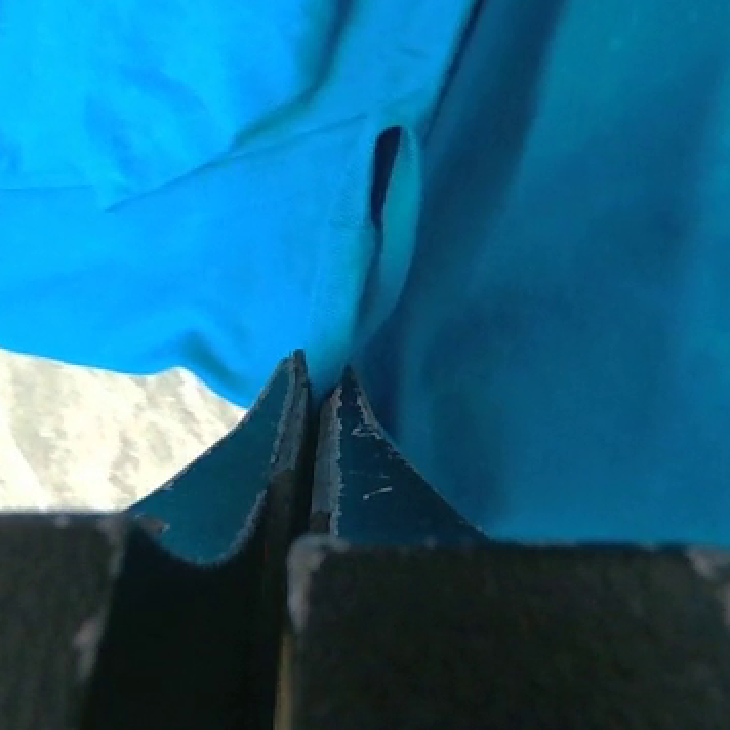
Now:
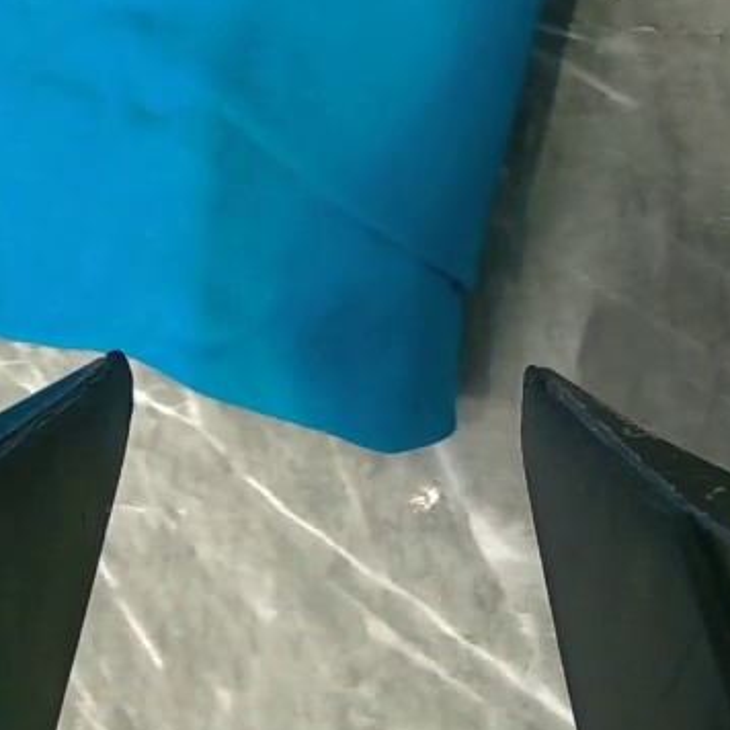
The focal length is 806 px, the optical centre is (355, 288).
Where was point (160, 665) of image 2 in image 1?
out of view
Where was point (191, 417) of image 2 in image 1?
hidden
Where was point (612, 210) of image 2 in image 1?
out of view
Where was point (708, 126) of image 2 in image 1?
out of view
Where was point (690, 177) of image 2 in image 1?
out of view
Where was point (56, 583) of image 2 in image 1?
on the gripper
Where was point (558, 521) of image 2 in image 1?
on the gripper
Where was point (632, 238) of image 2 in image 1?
out of view
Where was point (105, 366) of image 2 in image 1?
on the gripper
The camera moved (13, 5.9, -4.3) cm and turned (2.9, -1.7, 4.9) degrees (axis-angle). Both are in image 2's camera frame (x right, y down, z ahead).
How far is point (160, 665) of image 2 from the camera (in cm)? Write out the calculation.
Match in image 1: out of view, so can't triangulate
Depth ≈ 24.9 cm
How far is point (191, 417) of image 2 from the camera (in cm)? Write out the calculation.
Match in image 1: hidden, so can't triangulate
Depth ≈ 23.0 cm
